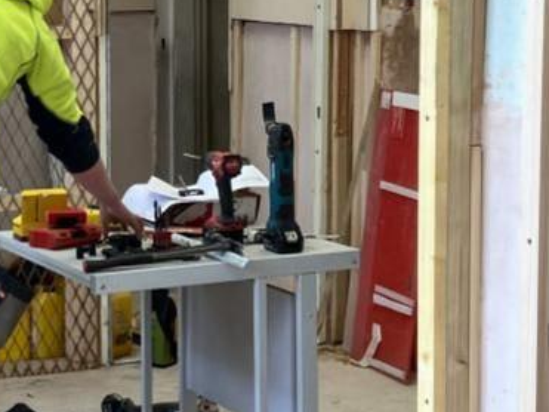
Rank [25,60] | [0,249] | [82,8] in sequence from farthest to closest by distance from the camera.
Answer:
1. [82,8]
2. [0,249]
3. [25,60]

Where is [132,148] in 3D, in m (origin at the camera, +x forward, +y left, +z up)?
(7.94, 0.69, 0.28)

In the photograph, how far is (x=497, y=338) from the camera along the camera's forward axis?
2.62m

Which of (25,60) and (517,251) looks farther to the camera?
(25,60)

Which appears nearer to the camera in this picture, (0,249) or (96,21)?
(0,249)

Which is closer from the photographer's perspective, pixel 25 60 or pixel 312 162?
pixel 25 60

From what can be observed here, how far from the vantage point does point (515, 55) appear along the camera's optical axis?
255 centimetres

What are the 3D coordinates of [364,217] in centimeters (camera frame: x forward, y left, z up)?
(627, -34, -4)

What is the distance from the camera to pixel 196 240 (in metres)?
4.42

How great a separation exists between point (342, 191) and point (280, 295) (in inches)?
77.4

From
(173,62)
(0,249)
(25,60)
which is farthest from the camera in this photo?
(173,62)

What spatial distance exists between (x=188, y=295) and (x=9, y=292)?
1197 mm

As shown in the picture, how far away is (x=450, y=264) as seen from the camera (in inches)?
104

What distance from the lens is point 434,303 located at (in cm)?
263

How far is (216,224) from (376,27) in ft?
6.23

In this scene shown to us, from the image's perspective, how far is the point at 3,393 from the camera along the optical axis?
230 inches

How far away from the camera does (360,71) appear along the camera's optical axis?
6299 millimetres

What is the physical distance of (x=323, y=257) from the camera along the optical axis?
4326 millimetres

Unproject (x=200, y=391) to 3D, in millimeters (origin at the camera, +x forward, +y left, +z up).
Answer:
(5002, 226, -569)

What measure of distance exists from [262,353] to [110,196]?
0.60 m

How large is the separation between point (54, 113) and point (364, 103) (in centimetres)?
255

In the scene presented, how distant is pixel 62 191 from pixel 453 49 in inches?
95.9

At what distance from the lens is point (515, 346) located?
258 cm
